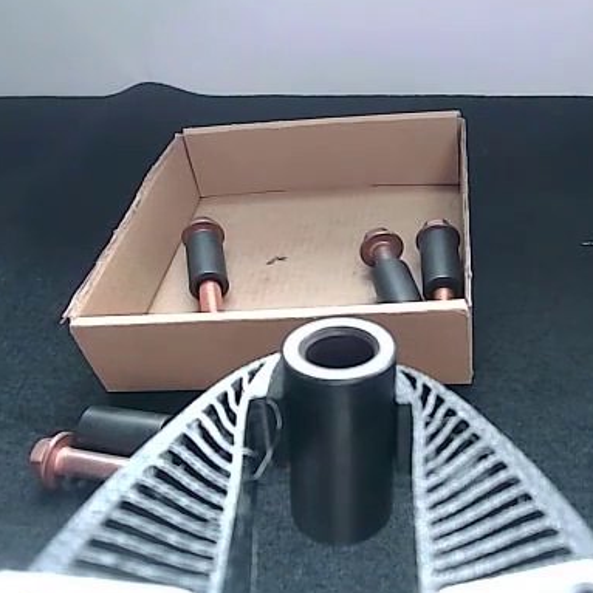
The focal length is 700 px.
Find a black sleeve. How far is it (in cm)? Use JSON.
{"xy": [338, 451], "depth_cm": 11.7}
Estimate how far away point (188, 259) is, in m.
0.34
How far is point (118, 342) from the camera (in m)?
0.28
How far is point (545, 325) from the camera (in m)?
0.30
